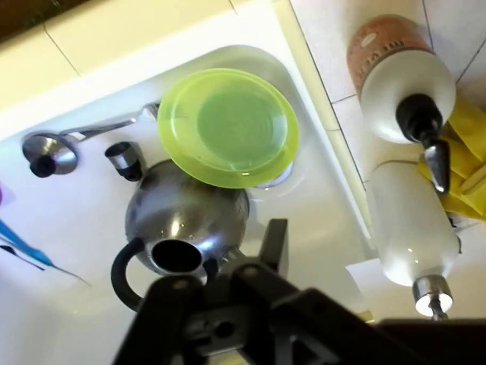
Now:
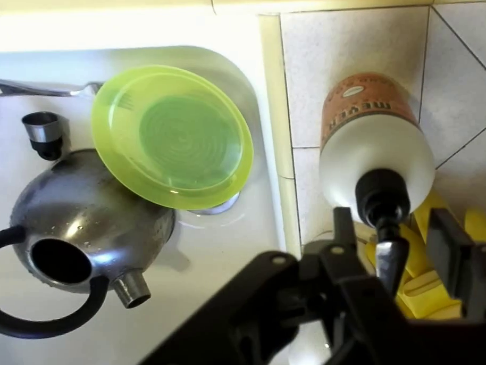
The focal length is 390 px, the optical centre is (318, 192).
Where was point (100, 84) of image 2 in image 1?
[155, 104]
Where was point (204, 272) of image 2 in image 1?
hidden
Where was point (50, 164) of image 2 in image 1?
[137, 184]
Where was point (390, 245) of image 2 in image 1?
[433, 148]
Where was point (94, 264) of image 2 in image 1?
[201, 250]
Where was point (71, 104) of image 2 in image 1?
[135, 129]
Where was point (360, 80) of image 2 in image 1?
[371, 27]
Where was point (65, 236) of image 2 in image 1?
[173, 235]
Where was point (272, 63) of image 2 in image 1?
[293, 38]
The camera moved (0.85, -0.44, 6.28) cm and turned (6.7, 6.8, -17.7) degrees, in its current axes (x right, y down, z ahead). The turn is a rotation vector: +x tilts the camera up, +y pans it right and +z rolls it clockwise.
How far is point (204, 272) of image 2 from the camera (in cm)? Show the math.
Match in image 1: hidden, so can't triangulate
Depth by eye ≈ 64.9 cm
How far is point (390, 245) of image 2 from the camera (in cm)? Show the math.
Match in image 1: (433, 148)
Lens distortion: small
Without the rotation = (433, 148) rotated by (-6.7, -6.8, 17.7) degrees = (385, 223)
Disparity in y = 223 - 245 = -22 px
Pixels from centre = 223 - 192 = 31 px
Depth = (focal length × move down - pixels from centre × move ahead) / disparity = (390 × (-0.44) - 31 × 6.28) / (-22) = (-171.6 - 194.68) / (-22) = -366.28 / (-22) = 16.6 cm
